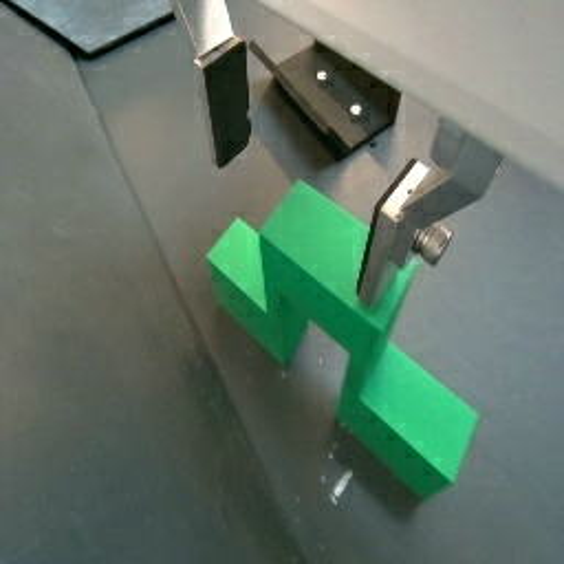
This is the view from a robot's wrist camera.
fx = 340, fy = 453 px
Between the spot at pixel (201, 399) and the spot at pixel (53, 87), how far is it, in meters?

0.280 m

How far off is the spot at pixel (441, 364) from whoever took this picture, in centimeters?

22.5 cm

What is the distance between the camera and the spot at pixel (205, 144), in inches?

12.8 in

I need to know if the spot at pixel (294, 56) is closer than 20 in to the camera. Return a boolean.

true

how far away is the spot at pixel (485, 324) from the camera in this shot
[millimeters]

234 mm

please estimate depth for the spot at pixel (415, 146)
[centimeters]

30.9 cm

